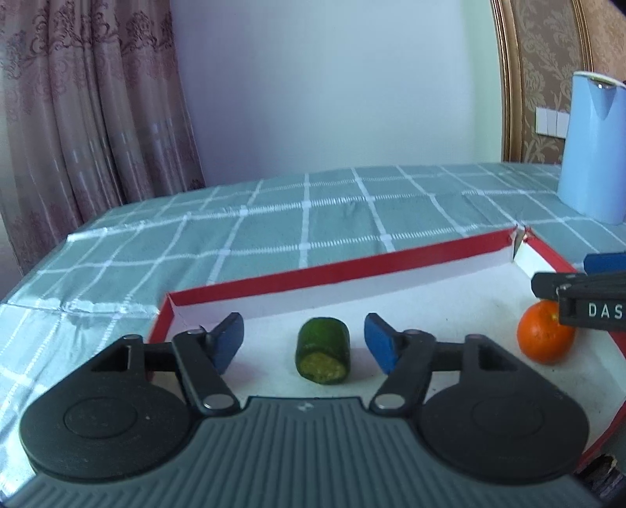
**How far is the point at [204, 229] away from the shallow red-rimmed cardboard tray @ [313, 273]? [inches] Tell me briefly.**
Somewhere around 8.9 inches.

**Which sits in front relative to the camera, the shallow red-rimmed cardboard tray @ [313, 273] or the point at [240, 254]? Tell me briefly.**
The shallow red-rimmed cardboard tray @ [313, 273].

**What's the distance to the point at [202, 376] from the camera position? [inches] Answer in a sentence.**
It's 2.8 inches away.

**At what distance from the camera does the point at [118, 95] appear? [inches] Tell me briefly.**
Close to 28.3 inches.

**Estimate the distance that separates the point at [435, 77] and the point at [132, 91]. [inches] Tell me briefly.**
roughly 43.6 inches

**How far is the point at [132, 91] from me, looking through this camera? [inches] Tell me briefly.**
33.7 inches or so.

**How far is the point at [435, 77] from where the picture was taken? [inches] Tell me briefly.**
31.4 inches.

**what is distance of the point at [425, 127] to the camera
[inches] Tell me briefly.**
Depth: 35.5 inches.

